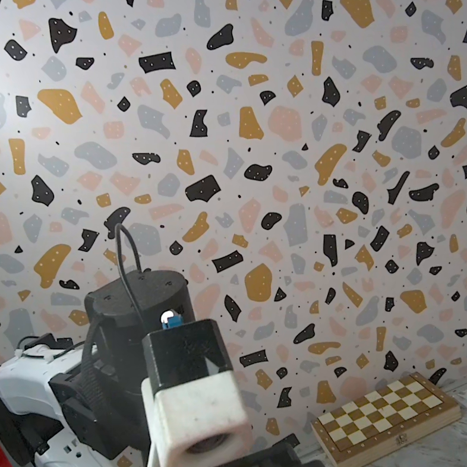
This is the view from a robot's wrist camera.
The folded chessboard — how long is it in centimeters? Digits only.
24.0
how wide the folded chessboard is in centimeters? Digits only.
11.3
